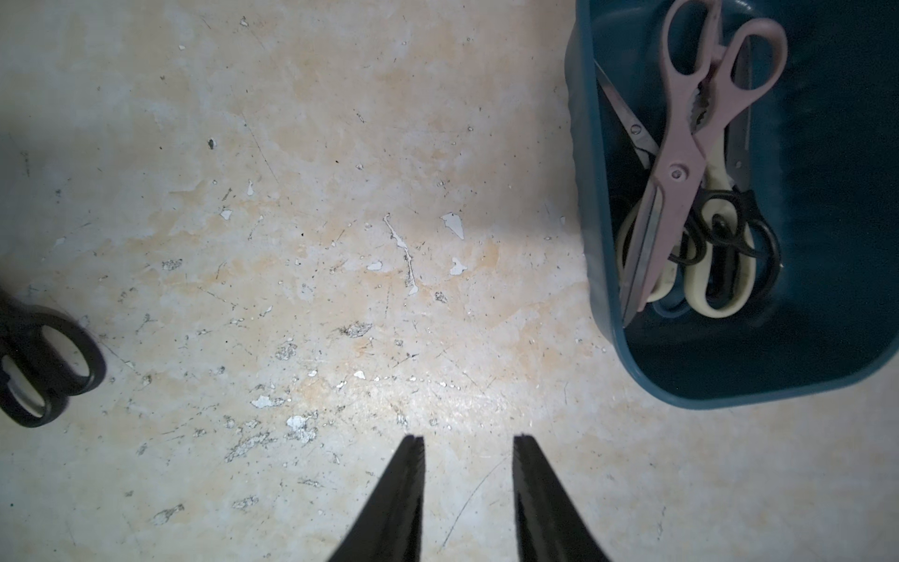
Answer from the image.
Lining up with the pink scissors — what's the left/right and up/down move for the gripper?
right: 4.8 inches, then up: 2.3 inches
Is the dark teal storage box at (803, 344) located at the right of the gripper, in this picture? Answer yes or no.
yes
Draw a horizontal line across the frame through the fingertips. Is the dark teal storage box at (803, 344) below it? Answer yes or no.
no
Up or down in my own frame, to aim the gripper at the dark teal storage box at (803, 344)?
down
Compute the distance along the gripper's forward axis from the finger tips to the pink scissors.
around 4.9 inches
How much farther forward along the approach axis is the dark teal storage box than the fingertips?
around 3.7 inches
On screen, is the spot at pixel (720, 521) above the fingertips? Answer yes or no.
no
